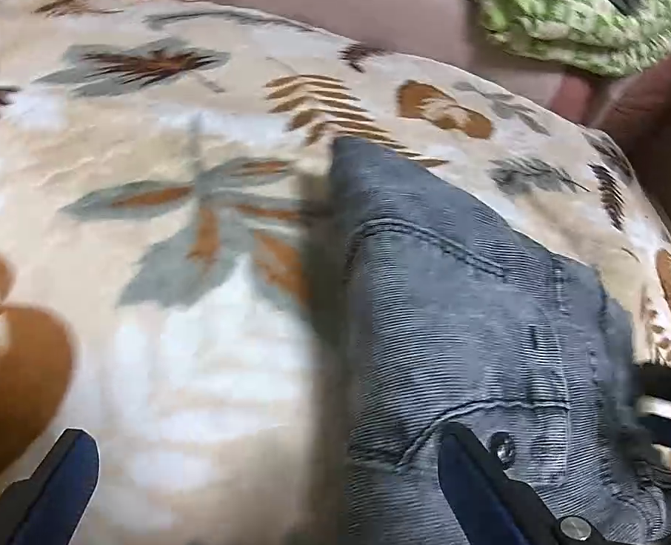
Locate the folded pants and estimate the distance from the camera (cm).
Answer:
(459, 334), 17.0 cm

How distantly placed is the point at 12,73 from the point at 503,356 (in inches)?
14.54

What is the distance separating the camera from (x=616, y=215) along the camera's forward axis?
0.489m

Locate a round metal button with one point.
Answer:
(503, 449)

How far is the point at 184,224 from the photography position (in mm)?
218

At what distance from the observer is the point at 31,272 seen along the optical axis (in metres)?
0.165

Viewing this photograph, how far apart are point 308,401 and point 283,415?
0.013 m

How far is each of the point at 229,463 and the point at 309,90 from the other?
32.4 cm

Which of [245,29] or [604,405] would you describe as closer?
[604,405]

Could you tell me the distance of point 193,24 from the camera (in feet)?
1.344

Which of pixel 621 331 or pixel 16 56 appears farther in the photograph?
pixel 16 56

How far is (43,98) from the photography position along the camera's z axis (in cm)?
24.6

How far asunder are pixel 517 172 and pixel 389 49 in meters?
0.304

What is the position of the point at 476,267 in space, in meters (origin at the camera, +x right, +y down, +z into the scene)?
(0.065, -0.003, 0.201)

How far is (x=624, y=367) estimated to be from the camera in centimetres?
21.1

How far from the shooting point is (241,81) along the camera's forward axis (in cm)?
34.6

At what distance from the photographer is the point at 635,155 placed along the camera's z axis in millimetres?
730

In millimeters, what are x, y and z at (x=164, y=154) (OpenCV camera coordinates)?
(-98, -71, 247)

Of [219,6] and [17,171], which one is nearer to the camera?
[17,171]
